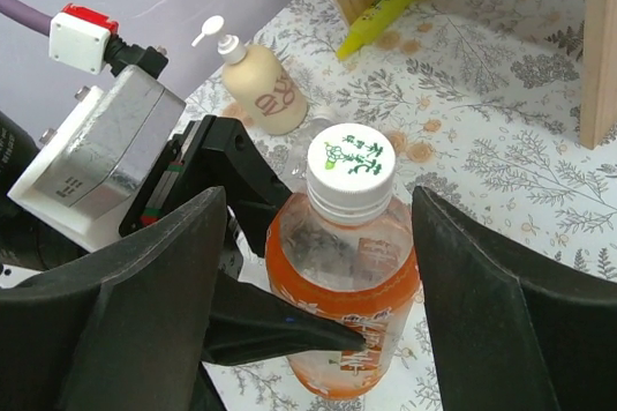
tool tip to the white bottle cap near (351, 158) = 0.7 inches
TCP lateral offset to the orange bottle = right 0.3 inches
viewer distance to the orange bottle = 6.8 inches
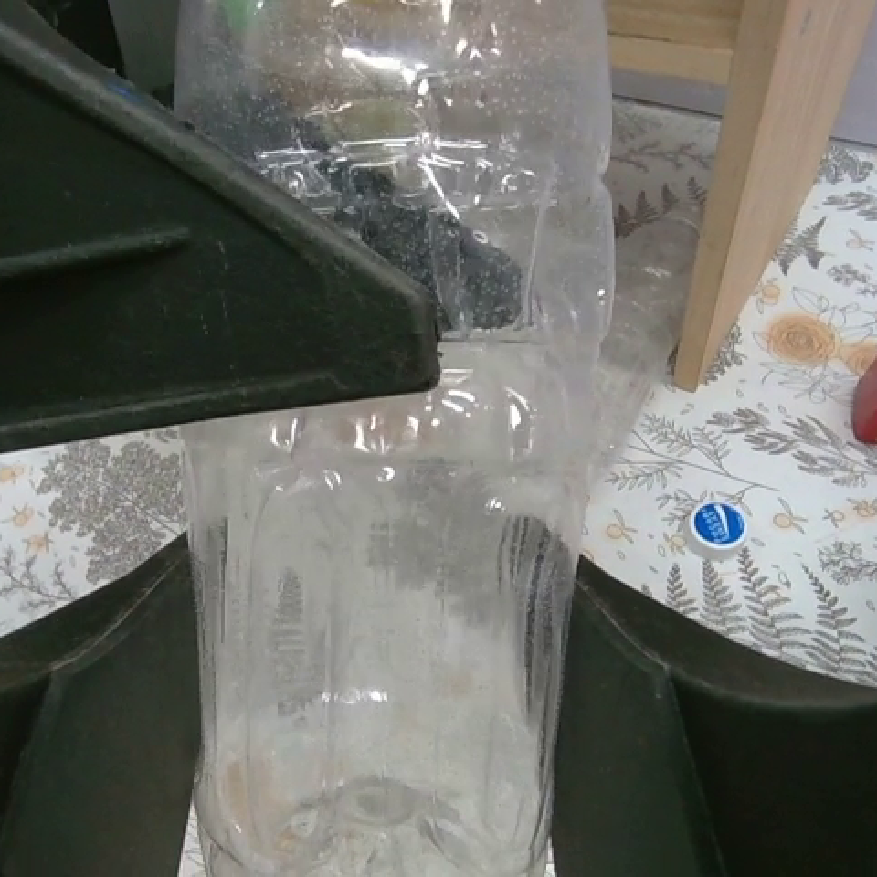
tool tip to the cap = 11.6 inches
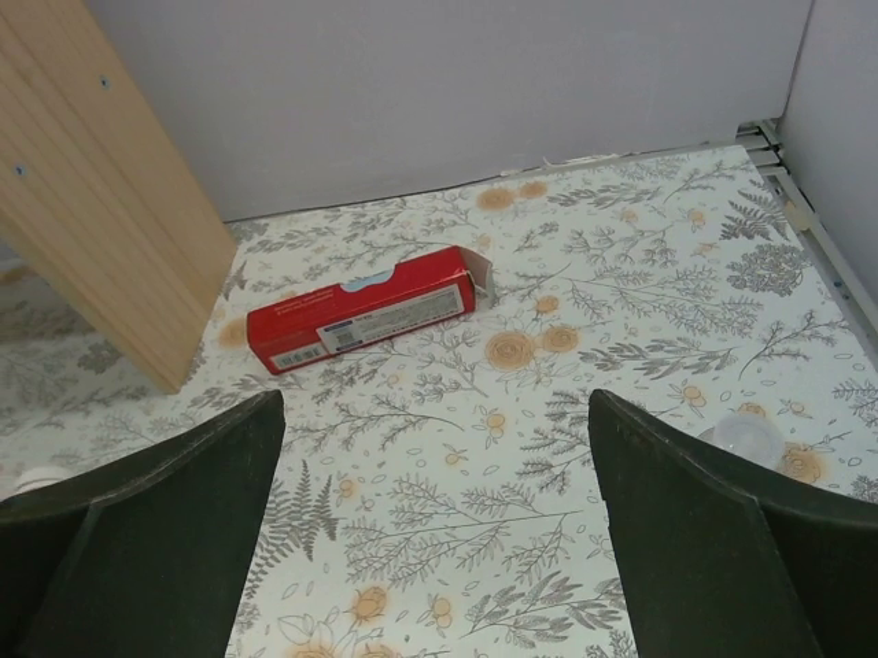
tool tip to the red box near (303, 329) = 12.0 inches
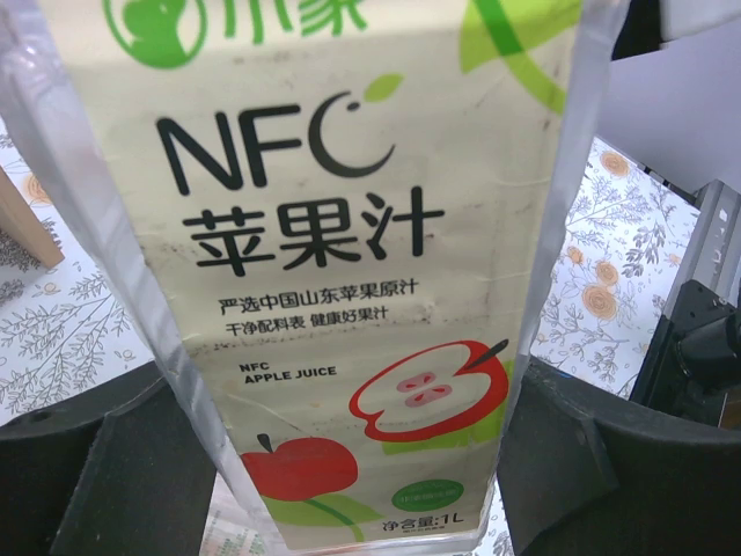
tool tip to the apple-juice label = 4.0 inches
